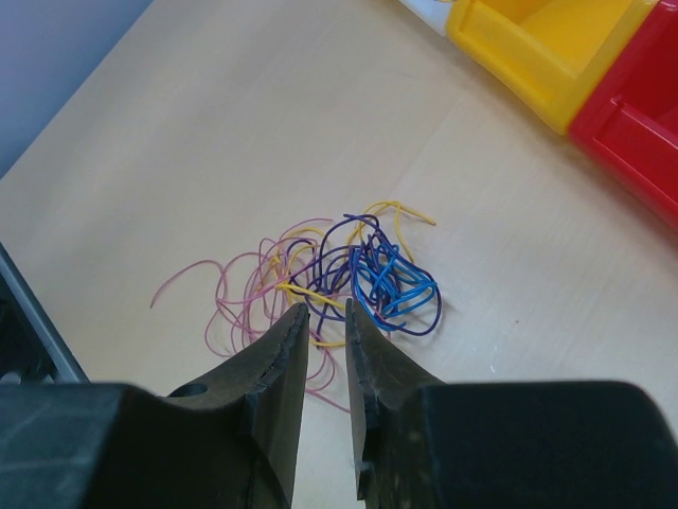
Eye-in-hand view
**Question:** With the camera held level facing north, which way from centre lies the yellow bin at (528, 52), east or west?
**Answer:** east

**Question:** Panning which way, right or left, would be sensible if you want the yellow bin at (528, 52) centred in the shot?
**Answer:** right

